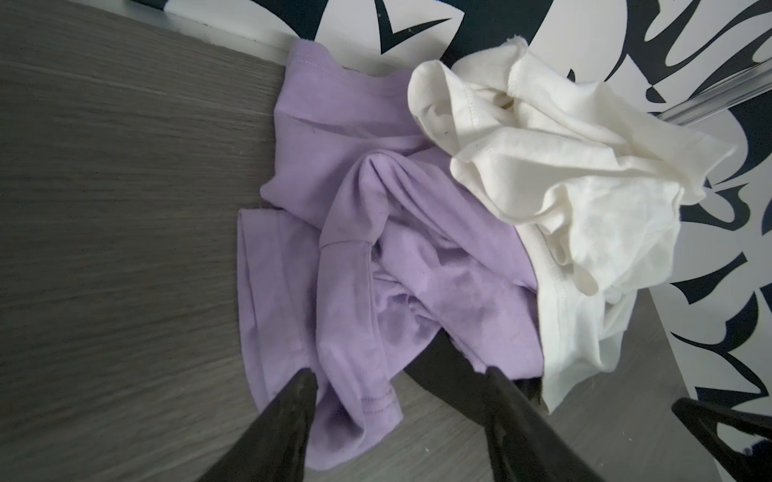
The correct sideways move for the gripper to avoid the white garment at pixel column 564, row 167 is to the left.
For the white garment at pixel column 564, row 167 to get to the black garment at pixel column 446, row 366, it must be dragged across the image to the left.
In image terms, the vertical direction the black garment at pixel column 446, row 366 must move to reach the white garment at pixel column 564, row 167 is up.
